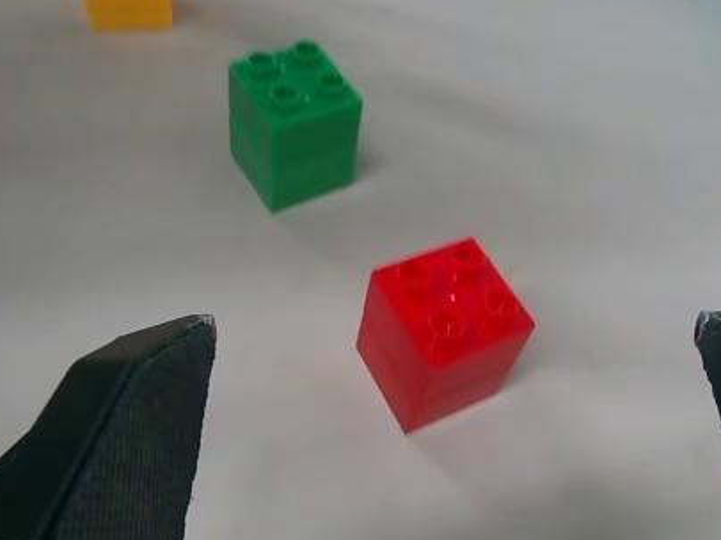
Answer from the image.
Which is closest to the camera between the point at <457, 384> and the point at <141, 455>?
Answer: The closer one is the point at <141, 455>.
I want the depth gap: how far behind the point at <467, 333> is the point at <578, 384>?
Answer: About 0.038 m further away.
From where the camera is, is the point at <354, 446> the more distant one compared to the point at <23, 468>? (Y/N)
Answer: Y
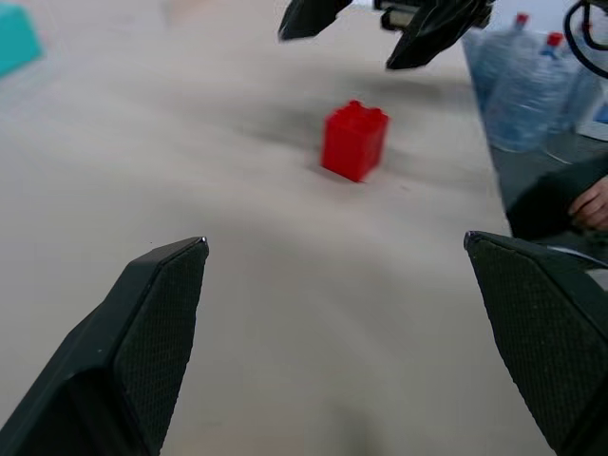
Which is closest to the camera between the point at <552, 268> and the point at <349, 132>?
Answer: The closer one is the point at <552, 268>.
